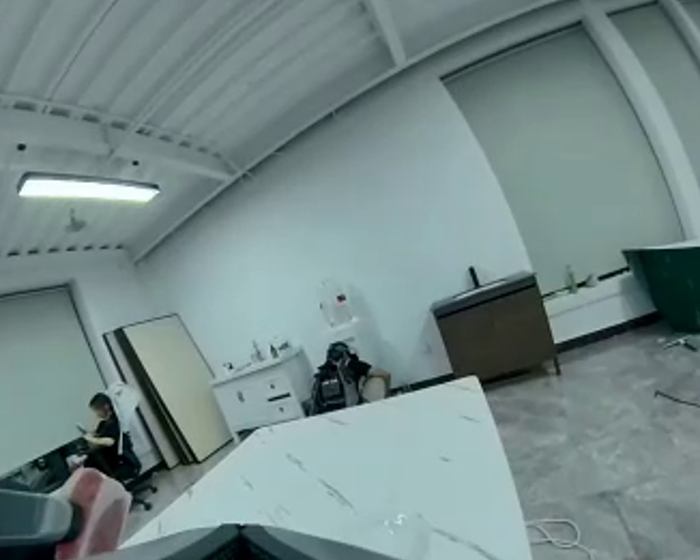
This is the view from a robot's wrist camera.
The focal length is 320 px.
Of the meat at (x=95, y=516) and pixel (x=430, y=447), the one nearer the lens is the meat at (x=95, y=516).
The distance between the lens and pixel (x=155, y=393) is 3.01 metres.
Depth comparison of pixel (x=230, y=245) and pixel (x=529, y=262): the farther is pixel (x=230, y=245).
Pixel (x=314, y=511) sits 0.43 metres from the camera.
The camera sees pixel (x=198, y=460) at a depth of 2.88 metres.
